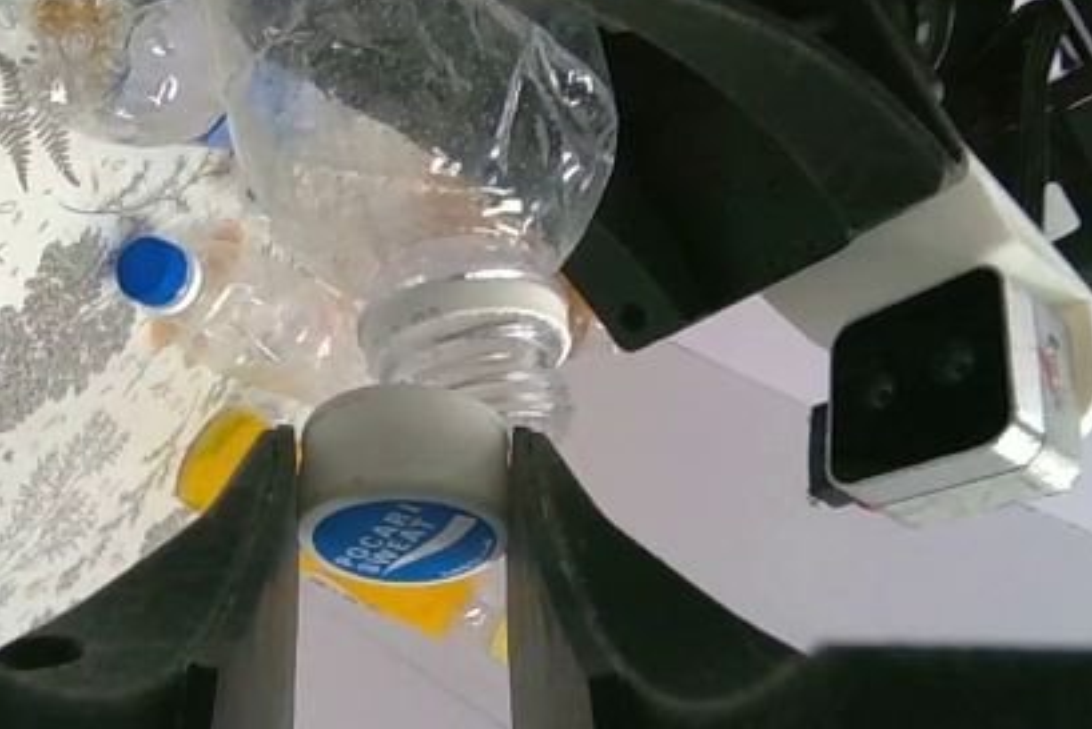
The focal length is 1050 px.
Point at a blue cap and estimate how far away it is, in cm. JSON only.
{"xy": [150, 271], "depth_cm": 45.7}
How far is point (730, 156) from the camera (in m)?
0.222
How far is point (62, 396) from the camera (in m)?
0.480
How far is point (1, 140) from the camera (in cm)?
37.8
